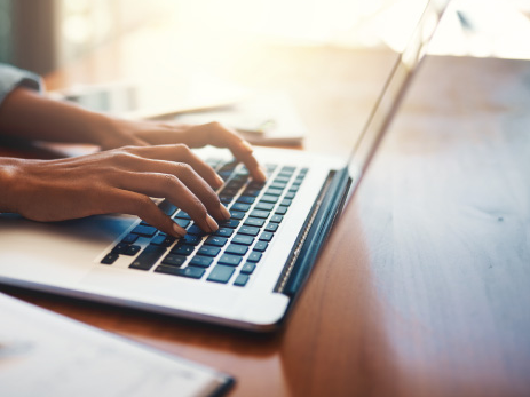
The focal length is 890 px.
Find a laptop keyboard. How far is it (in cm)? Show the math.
Position in the image: (222, 243)
Edges: (103, 263), (305, 176)
Span in pixels = √((305 - 103)² + (263 - 176)²) = 220 px
Physical span ≈ 17.5 cm
Depth = focal length · physical span / span in pixels = 890 · 17.5 / 220 = 70.8 cm
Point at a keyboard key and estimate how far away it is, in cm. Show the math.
Position in the image: (182, 271)
Edges: (155, 269), (205, 272)
Span in pixels = √((205 - 155)² + (272 - 269)²) = 50 px
Physical span ≈ 3.7 cm
Depth = focal length · physical span / span in pixels = 890 · 3.7 / 50 = 65.9 cm
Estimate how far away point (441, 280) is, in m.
0.686
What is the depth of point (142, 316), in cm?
62.9
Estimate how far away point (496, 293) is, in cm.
66.9
